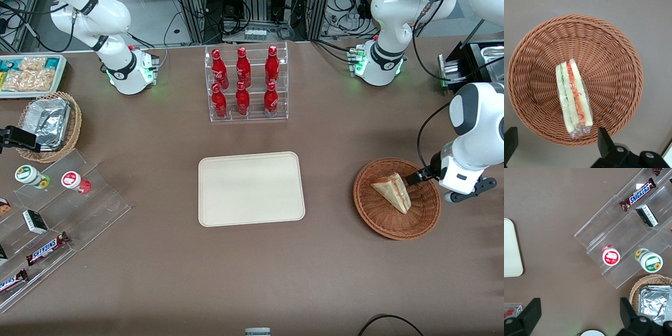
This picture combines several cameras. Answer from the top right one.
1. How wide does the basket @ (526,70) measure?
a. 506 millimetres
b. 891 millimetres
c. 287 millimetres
c. 287 millimetres
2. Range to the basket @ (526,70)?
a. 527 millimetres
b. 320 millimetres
b. 320 millimetres
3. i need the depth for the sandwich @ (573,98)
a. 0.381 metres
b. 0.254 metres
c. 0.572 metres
b. 0.254 metres
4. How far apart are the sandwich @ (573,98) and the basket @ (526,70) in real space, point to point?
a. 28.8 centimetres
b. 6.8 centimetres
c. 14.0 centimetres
c. 14.0 centimetres
